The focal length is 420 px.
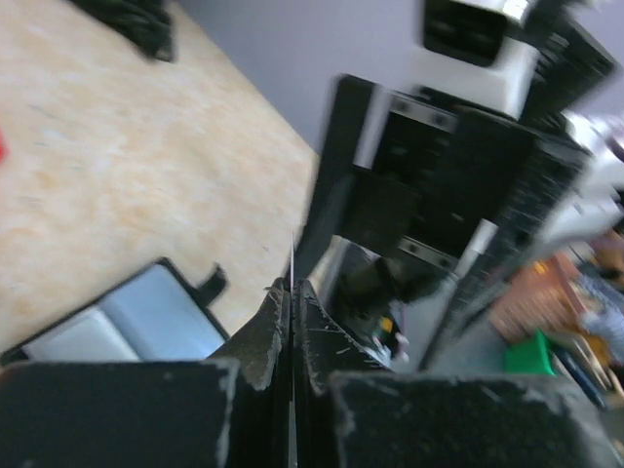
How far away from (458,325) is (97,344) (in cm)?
24.4

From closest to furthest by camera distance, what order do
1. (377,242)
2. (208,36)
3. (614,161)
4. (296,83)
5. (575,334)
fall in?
1. (377,242)
2. (614,161)
3. (208,36)
4. (296,83)
5. (575,334)

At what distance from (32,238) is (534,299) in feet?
2.69

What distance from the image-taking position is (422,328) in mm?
664

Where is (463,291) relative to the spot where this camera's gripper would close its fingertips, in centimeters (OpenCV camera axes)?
(7.6, 0.7, 4.7)

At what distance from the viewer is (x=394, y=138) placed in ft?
0.75

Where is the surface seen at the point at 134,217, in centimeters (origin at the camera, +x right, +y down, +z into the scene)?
(-16.4, -1.5, 37.9)

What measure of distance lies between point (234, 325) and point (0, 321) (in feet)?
0.63

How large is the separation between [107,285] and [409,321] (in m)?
0.45

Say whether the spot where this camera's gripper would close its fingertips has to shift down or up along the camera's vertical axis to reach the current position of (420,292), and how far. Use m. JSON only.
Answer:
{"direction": "down", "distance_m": 0.045}

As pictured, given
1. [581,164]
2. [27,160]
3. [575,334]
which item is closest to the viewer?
[581,164]

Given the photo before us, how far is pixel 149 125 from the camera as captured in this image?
0.46 m

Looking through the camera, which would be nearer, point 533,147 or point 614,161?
point 533,147

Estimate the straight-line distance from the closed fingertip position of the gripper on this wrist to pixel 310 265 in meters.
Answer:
0.09

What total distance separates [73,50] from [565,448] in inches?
20.81

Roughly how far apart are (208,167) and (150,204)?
0.367 feet

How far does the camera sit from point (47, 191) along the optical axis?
32.9 centimetres

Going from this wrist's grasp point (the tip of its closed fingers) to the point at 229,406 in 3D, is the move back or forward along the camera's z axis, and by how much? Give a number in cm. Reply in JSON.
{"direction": "back", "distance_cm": 11.5}

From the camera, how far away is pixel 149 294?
1.100 ft

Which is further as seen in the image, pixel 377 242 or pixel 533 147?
pixel 377 242

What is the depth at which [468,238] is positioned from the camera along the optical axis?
23.4cm

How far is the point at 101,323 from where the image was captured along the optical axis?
303 millimetres

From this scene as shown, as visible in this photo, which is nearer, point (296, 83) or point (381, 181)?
point (381, 181)

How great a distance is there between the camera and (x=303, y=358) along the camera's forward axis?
3.29 inches

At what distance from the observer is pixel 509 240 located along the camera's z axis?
7.80 inches

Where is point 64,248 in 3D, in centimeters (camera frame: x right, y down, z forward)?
(-19.1, 1.1, 31.5)

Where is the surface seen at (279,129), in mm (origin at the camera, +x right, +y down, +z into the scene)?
(-53, -169, 677)
